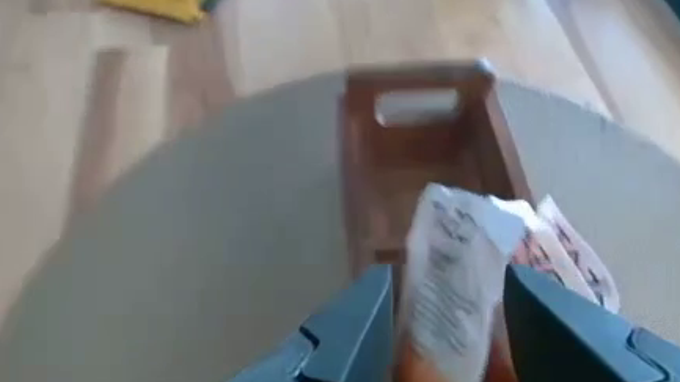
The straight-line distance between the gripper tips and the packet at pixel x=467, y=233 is 5 cm.
